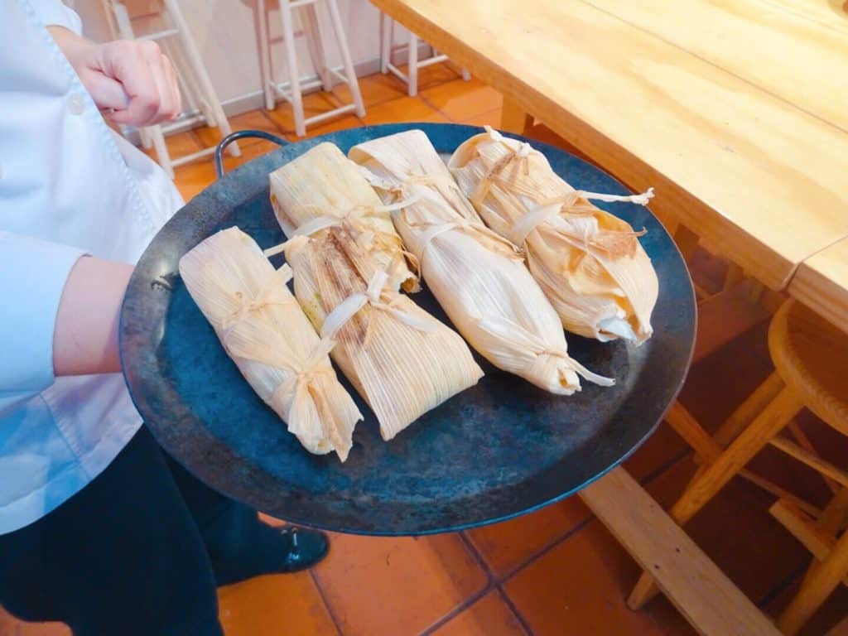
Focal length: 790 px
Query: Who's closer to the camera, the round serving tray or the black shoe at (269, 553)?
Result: the round serving tray
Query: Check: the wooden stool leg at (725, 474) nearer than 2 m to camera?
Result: yes
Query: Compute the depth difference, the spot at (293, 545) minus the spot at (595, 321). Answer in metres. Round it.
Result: approx. 0.51 m
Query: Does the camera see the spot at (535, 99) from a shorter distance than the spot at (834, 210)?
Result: no
